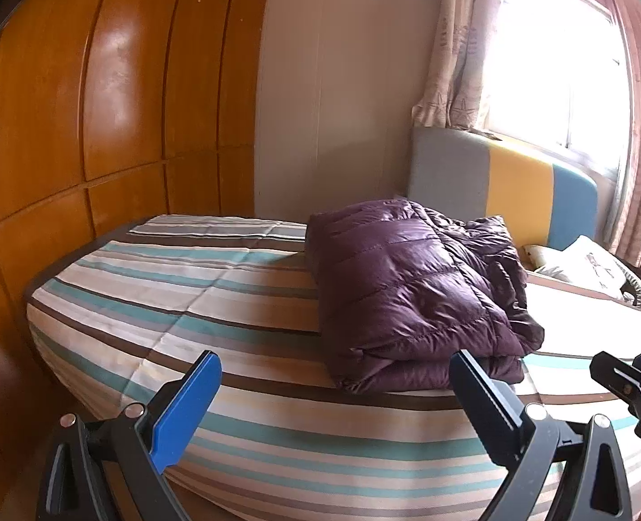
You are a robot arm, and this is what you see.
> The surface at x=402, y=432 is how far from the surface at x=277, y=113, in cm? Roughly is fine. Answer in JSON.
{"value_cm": 163}
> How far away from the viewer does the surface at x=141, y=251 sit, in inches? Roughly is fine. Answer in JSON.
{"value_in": 21}
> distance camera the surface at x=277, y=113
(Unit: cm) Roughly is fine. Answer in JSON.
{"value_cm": 144}
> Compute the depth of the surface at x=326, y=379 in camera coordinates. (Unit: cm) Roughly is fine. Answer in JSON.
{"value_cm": 27}
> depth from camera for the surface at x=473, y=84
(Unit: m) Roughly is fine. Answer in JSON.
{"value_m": 0.96}
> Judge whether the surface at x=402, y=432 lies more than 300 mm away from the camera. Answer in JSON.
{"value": false}
